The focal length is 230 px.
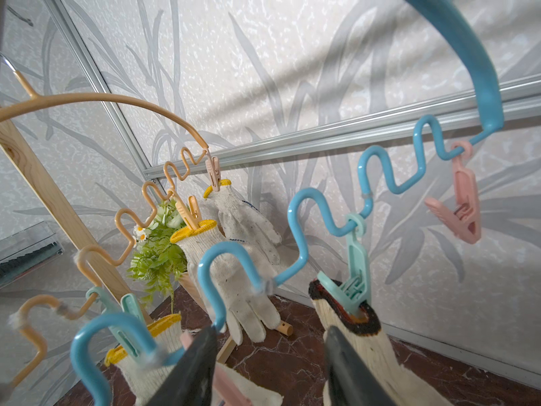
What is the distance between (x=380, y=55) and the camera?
11.14 inches

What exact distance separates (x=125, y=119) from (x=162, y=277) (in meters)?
0.513

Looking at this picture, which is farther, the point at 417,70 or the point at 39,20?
the point at 39,20

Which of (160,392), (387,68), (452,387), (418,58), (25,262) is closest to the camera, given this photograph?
(160,392)

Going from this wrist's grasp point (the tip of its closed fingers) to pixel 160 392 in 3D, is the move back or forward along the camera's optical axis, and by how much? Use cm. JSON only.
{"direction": "back", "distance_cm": 3.3}

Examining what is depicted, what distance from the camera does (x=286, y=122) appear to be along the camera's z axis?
40.6 cm

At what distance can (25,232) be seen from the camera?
0.588 metres

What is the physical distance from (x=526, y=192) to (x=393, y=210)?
0.144 meters

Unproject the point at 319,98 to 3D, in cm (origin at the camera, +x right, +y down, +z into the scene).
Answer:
(7.4, -15.0, 35.3)

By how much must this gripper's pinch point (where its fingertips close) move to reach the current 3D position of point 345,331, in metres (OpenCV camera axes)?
(0.049, 0.026, 0.052)

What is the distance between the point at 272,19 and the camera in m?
0.336

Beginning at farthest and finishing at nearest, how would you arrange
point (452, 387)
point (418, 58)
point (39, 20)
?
point (39, 20), point (452, 387), point (418, 58)

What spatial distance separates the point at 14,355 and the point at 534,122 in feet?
3.571

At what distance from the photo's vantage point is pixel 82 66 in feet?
2.178

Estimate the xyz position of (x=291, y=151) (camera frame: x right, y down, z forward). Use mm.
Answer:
(35, -81, 382)

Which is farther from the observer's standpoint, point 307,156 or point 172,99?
point 172,99

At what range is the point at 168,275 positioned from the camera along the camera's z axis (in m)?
0.531

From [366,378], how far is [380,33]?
1.079 feet

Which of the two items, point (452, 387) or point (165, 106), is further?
point (165, 106)

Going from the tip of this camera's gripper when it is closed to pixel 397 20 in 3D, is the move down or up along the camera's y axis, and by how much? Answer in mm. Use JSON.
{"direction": "up", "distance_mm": 242}

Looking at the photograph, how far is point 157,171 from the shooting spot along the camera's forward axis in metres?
0.739

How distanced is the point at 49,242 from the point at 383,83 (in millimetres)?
793

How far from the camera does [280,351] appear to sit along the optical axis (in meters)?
0.498

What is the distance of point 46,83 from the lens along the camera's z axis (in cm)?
61.8

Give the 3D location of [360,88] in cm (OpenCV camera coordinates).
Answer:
(12.2, -14.5, 31.3)

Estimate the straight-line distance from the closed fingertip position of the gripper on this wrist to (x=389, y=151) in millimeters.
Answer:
315

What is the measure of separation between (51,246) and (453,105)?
32.68 inches
